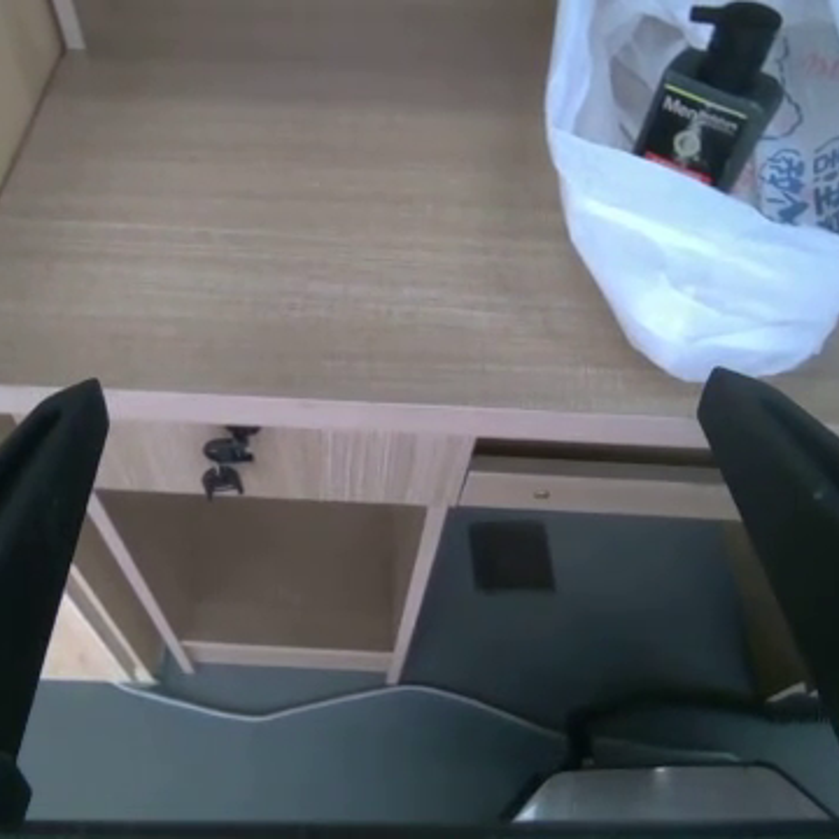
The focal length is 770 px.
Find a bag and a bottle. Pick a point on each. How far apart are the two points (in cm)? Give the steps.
Bag: at (730, 271), depth ≈ 38.5 cm
Bottle: at (718, 96), depth ≈ 41.1 cm
Gap in the image plane ≈ 10.1 cm
Depth gap = 41.1 - 38.5 = 2.6 cm
Straight-line distance = √(gap in the image plane² + depth gap²) = √(10.1² + 2.6²) = 10.4 cm
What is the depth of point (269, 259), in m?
0.47
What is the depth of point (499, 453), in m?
0.50
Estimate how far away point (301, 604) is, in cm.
96.3
